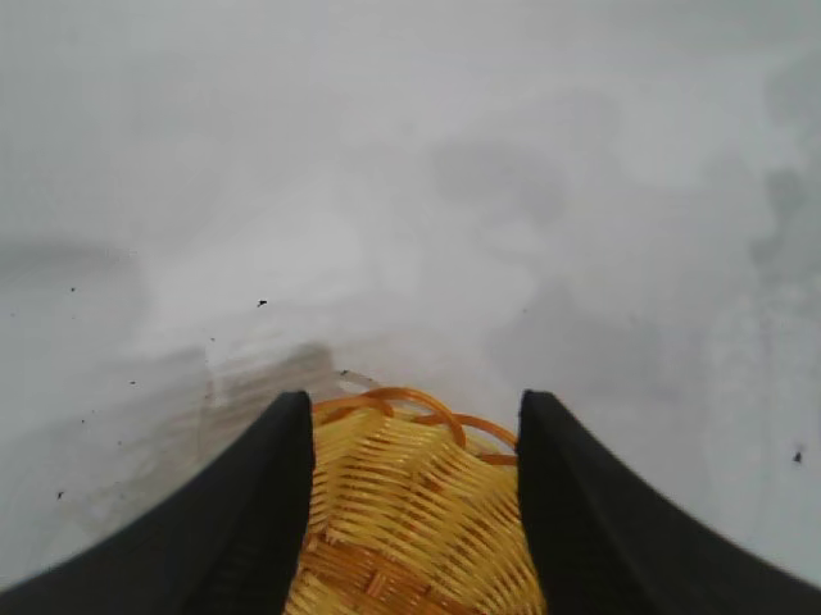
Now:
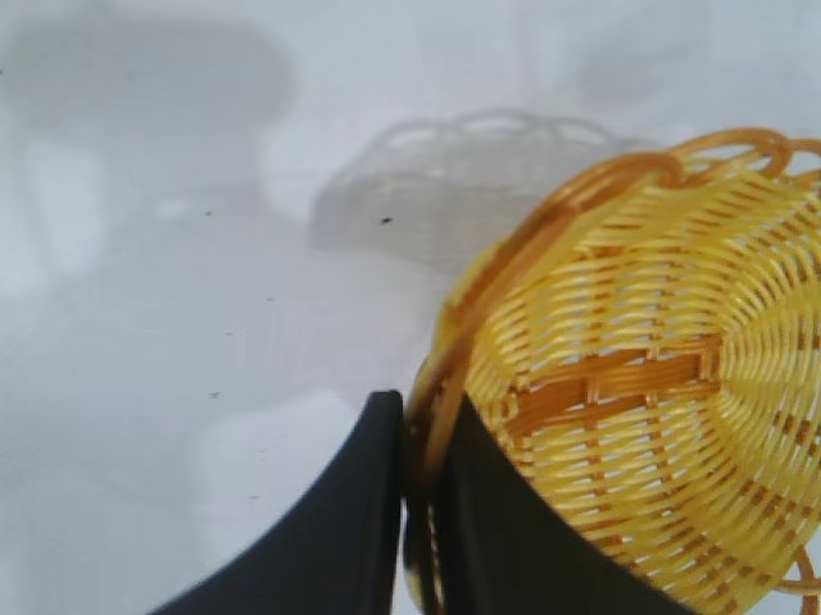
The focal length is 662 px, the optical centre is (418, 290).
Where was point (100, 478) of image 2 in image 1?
out of view
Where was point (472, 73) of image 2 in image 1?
[366, 162]
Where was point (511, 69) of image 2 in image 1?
[400, 161]
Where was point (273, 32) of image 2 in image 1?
[177, 112]
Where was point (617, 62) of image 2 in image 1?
[493, 161]
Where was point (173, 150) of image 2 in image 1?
[63, 214]
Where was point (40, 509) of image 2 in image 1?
out of view
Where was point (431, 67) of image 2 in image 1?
[328, 153]
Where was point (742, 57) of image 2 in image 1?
[595, 164]
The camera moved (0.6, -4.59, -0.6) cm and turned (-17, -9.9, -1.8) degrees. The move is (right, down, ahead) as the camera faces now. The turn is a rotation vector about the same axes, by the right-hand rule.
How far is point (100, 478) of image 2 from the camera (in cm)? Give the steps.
In image 1: out of view, so can't triangulate
Depth by eye ~ 23.9 cm
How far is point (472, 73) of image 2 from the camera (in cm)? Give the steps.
In image 1: (366, 162)
Lens distortion: small
Corrected for the turn = (366, 162) rotated by (17, 9.9, 1.8) degrees = (490, -62)
Shift in y = -62 - 73 = -135 px
Pixels from centre = -62 - 290 = -352 px
Depth = (focal length * move down - pixels from centre * move ahead) / shift = (662 * (-4.59) - (-352) * (-0.6)) / (-135) = (-3038.58 - 211.2) / (-135) = -3249.78 / (-135) = 24.1 cm
